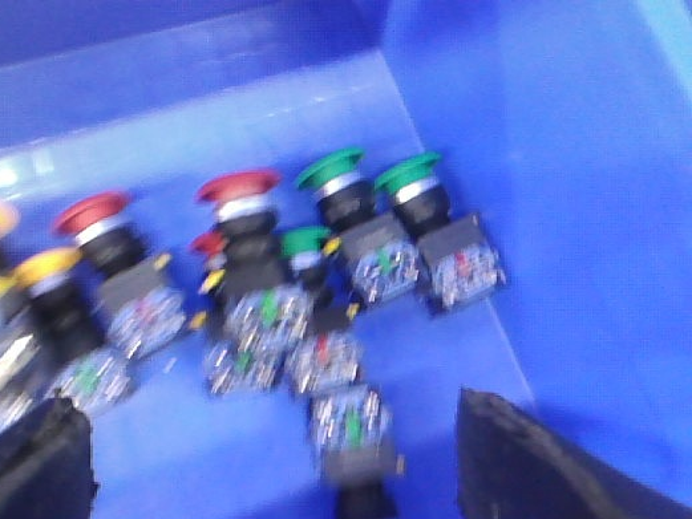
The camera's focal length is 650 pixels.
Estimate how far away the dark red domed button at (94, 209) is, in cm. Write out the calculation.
Actual size ≈ 3.7 cm
Endpoints: (53, 229), (126, 194)
Apparent size = √((126 - 53)² + (229 - 194)²) = 81 px
Distance from the camera = focal length × actual size / apparent size = 650 × 3.7 / 81 = 29.7 cm
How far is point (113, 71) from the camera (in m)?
0.352
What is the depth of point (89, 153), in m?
0.340
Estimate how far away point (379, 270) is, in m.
0.314
